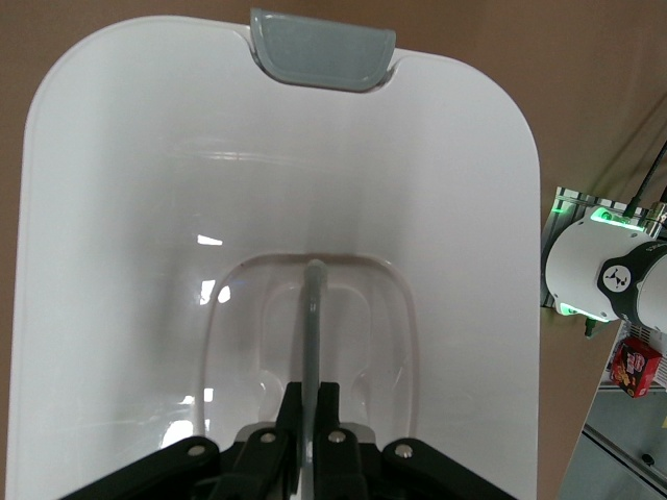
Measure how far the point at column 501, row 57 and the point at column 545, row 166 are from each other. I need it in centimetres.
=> 17.5
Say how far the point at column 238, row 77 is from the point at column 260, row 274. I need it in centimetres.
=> 8.5
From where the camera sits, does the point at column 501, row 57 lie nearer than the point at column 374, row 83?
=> Nope.
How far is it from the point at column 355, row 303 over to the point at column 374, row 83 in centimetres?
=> 10.1
